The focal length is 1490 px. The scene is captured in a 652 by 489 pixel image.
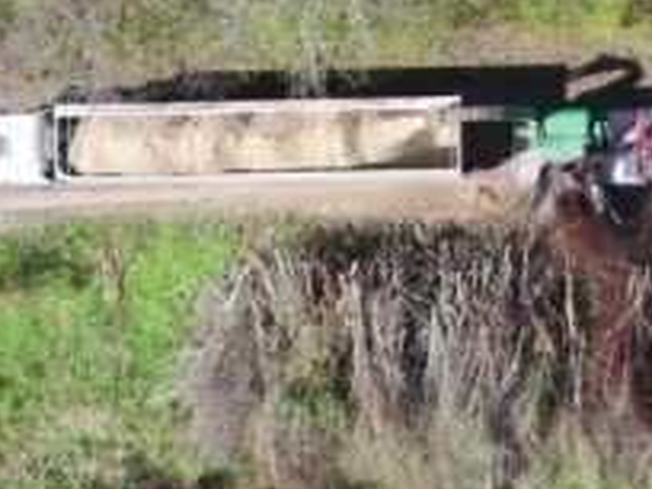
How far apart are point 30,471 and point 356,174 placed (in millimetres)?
8830

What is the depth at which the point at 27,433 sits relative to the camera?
29.5 meters

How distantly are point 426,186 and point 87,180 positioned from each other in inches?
251

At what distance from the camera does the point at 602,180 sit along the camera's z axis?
90.7 ft

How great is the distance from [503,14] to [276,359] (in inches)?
306

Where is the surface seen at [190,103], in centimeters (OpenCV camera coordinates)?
(-248, -258, 2720)

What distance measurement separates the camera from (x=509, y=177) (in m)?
28.3

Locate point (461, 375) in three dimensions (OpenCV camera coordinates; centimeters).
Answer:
(242, 232, 2659)

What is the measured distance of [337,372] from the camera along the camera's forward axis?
27445 mm

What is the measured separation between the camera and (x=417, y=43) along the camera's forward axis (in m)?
28.3

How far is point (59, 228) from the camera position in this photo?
2912 centimetres

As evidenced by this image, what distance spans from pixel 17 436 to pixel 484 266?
9785 mm

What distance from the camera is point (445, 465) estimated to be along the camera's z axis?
90.8ft

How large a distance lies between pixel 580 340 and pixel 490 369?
5.93 feet

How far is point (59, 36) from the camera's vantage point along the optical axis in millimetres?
28788

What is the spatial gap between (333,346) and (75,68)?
747 centimetres

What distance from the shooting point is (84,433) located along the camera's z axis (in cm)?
2951

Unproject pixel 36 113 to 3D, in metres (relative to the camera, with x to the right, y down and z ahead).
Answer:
(-5.32, -2.42, 27.51)
